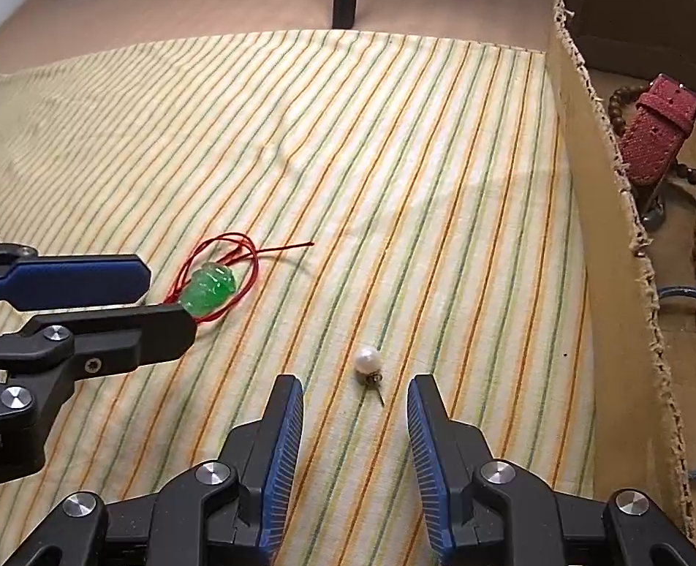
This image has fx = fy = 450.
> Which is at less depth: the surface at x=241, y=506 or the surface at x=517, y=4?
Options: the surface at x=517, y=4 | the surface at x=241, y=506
the surface at x=241, y=506
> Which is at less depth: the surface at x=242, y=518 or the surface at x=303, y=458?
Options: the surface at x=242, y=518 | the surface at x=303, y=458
the surface at x=242, y=518
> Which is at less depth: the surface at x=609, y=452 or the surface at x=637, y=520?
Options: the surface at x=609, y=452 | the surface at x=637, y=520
the surface at x=637, y=520
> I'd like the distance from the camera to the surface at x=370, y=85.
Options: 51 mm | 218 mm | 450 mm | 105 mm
218 mm
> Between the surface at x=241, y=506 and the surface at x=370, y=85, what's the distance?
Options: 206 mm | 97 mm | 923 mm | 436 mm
206 mm
